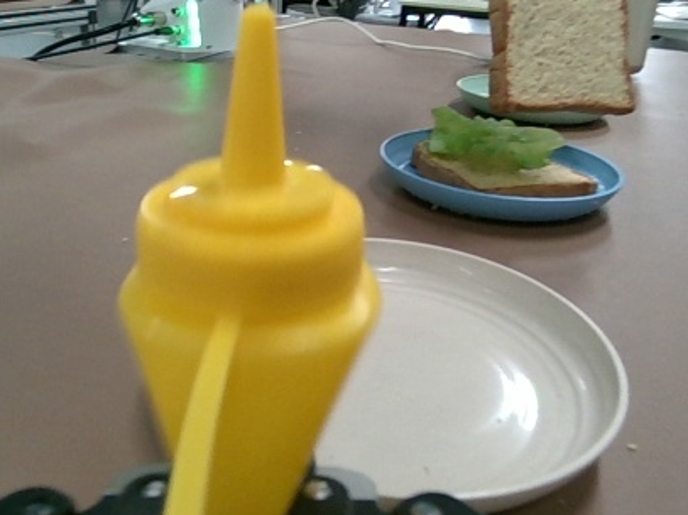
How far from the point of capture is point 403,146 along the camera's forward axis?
1.964 ft

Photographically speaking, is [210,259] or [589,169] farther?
[589,169]

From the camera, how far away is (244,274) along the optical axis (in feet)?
0.295

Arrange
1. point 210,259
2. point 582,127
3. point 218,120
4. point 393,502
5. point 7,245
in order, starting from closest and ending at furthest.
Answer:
point 210,259 < point 393,502 < point 7,245 < point 218,120 < point 582,127

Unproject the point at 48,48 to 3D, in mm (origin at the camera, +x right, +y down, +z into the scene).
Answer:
(-473, -334, 990)

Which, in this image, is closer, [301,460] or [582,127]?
[301,460]

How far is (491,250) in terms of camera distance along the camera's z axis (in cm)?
45.3

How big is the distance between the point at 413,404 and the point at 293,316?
20.8 cm

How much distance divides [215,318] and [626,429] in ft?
0.837

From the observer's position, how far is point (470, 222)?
494 mm

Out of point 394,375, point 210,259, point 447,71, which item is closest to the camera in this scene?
point 210,259

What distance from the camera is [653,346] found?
1.174 ft

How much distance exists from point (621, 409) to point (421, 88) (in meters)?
0.734

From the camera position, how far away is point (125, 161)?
0.563 meters

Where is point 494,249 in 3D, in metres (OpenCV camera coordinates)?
(0.102, -0.006, 0.454)

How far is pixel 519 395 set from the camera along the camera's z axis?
30.1cm

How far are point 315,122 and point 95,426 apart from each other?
516 millimetres

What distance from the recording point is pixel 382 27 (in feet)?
5.179

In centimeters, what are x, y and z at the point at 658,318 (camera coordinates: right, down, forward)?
(17.8, 3.4, 38.6)

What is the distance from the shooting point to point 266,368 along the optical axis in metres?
0.093

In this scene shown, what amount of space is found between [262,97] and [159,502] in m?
0.071

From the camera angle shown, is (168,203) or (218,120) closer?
(168,203)
